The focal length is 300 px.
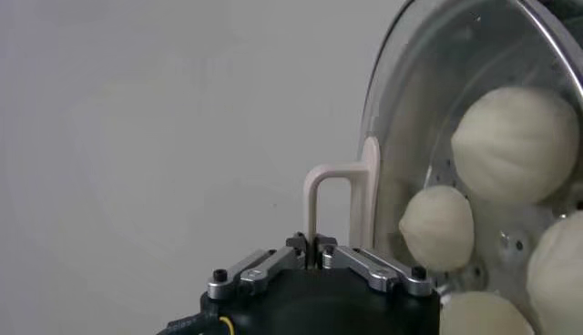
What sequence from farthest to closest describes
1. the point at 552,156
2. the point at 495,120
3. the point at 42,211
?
the point at 42,211, the point at 495,120, the point at 552,156

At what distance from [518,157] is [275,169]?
0.382 metres

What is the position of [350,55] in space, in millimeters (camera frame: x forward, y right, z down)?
(496, 93, -191)

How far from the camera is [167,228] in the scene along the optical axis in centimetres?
53.1

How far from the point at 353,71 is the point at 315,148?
0.472 ft

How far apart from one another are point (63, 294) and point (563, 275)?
0.704 m

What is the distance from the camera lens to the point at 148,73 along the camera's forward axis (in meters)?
0.491

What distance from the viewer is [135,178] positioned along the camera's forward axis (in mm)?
516

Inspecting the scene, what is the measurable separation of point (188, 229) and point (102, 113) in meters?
0.244

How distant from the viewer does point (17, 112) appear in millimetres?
493

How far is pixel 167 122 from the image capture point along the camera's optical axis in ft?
1.652

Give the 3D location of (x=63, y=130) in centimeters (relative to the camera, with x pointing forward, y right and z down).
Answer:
(50.0, -39.0, -6.7)

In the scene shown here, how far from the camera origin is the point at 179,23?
0.480 metres

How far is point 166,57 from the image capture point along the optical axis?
1.601 ft

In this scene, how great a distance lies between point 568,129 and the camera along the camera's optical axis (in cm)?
17.1

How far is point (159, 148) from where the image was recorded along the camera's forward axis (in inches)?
20.07

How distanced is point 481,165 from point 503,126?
0.028 metres

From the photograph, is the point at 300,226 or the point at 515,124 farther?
the point at 300,226

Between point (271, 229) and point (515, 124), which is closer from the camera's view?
point (515, 124)

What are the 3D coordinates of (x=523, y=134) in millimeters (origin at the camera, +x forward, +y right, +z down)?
(175, 135, -21)

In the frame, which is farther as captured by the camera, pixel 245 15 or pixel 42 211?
pixel 42 211

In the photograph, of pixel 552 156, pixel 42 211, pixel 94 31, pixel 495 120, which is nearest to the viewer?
pixel 552 156

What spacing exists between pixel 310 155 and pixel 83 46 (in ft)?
1.348
